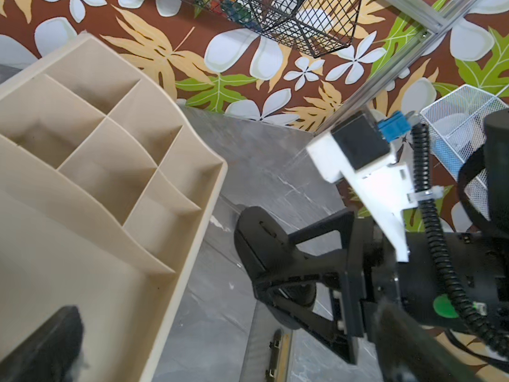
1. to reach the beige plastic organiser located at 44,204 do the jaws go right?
no
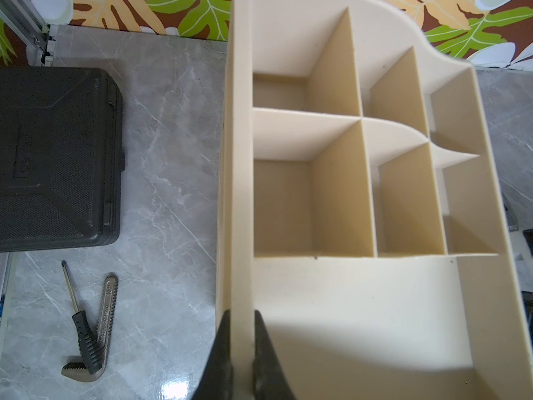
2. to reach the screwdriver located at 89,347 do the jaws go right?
no
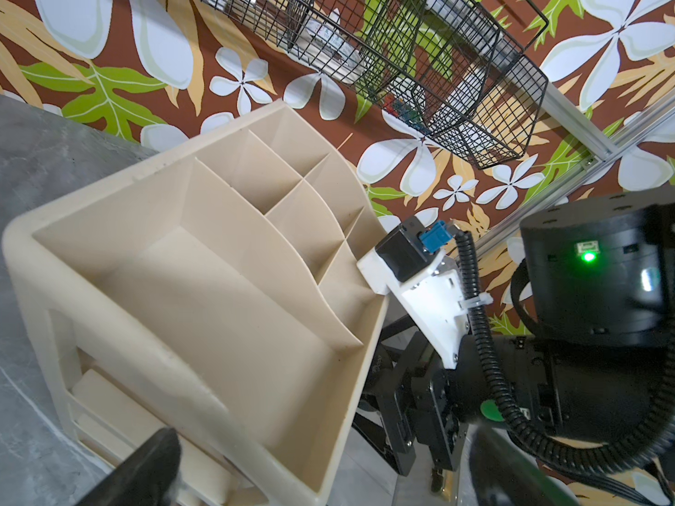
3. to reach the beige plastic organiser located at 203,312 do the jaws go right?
no
